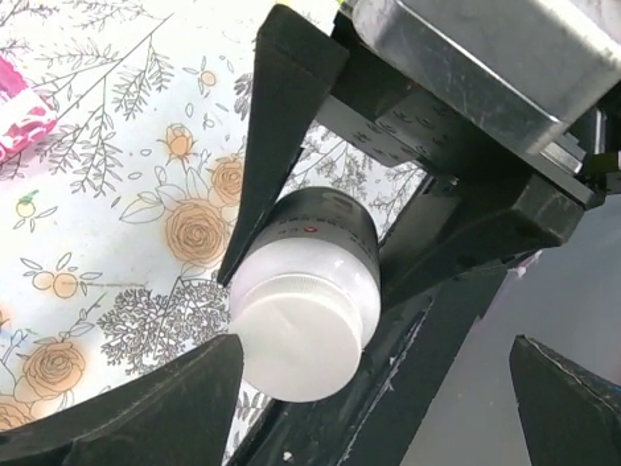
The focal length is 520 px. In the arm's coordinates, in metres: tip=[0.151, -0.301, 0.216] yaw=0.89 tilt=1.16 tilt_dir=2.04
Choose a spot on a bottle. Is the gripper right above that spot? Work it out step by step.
Bottle: pixel (304, 289)
Where the gripper would land: (359, 346)
Error right in the picture ≈ -0.018 m
Error up in the picture ≈ 0.016 m
Picture right, in the arm's axes = (cos(yaw), sin(yaw)) = (cos(0.89), sin(0.89)) = (0.629, 0.777)
Picture up, in the arm's axes = (-sin(yaw), cos(yaw)) = (-0.777, 0.629)
Move = error right × picture right + error up × picture up = -0.018 × (0.629, 0.777) + 0.016 × (-0.777, 0.629) = (-0.024, -0.004) m
Goal = tip + move = (0.151, -0.301) + (-0.024, -0.004) = (0.127, -0.305) m
Distance to move = √((-0.024)² + (-0.004)²) = 0.024 m
Lined up (within 0.02 m)? 0.024 ≥ 0.02, so no
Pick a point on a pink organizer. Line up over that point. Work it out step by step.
Pink organizer: pixel (11, 118)
Where the gripper would land: (359, 346)
Error right in the picture ≈ -0.073 m
Error up in the picture ≈ 0.102 m
Picture right, in the arm's axes = (cos(yaw), sin(yaw)) = (cos(0.89), sin(0.89)) = (0.629, 0.777)
Picture up, in the arm's axes = (-sin(yaw), cos(yaw)) = (-0.777, 0.629)
Move = error right × picture right + error up × picture up = -0.073 × (0.629, 0.777) + 0.102 × (-0.777, 0.629) = (-0.125, 0.007) m
Goal = tip + move = (0.151, -0.301) + (-0.125, 0.007) = (0.026, -0.294) m
Distance to move = √((-0.125)² + 0.007²) = 0.125 m
Lined up before moving (within 0.02 m)? 0.125 ≥ 0.02, so no
